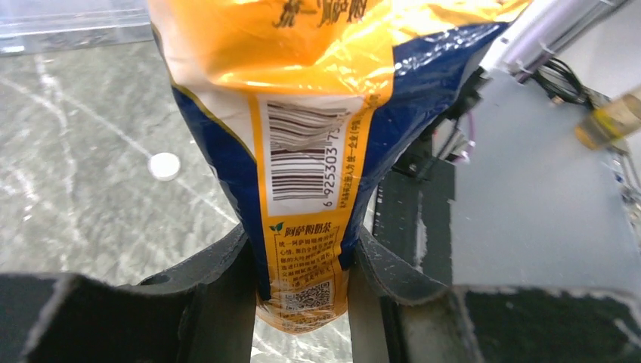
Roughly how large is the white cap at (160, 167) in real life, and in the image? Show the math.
Physical size ≈ 3.4 cm
Opposite edges: (148, 167), (179, 167)
Apparent size = 179 - 148 = 31 px
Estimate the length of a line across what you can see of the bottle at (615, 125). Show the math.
Physical size ≈ 7.2 cm
Opposite edges: (605, 105), (622, 138)
Apparent size = √((622 - 605)² + (138 - 105)²) = 37 px
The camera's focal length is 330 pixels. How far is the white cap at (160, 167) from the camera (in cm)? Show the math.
Distance from the camera = focal length · physical size / apparent size = 330 · 3.4 / 31 = 36.2 cm
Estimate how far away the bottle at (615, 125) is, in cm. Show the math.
Distance from the camera = focal length · physical size / apparent size = 330 · 7.2 / 37 = 64.2 cm
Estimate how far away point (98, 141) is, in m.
0.374
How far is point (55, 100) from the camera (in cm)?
38.0
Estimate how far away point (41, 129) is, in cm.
36.0
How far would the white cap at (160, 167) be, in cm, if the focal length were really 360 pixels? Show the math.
Distance from the camera = focal length · physical size / apparent size = 360 · 3.4 / 31 = 39.5 cm
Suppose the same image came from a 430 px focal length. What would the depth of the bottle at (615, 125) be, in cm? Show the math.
Distance from the camera = focal length · physical size / apparent size = 430 · 7.2 / 37 = 83.7 cm
